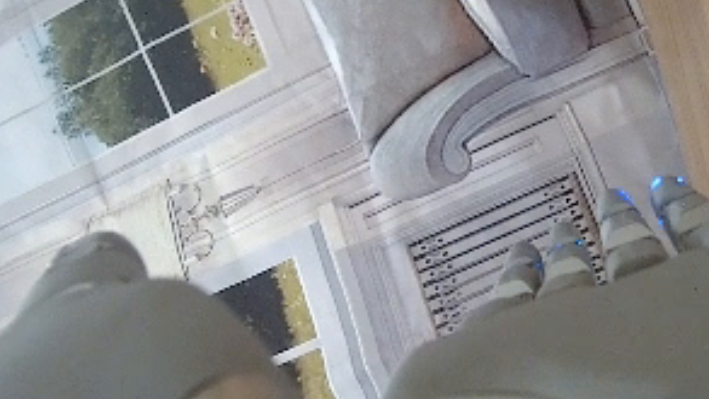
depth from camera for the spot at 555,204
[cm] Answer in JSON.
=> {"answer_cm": 50.5}
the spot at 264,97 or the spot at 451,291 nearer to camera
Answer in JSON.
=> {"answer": "spot at 451,291"}
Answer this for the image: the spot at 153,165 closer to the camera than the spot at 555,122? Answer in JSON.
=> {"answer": false}
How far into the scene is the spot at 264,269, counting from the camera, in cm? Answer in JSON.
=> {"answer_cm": 60.6}
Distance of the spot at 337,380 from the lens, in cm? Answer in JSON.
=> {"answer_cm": 57.0}
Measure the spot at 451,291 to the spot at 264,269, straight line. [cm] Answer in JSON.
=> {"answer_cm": 20.0}
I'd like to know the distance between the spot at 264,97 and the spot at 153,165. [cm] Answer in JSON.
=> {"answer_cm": 14.9}
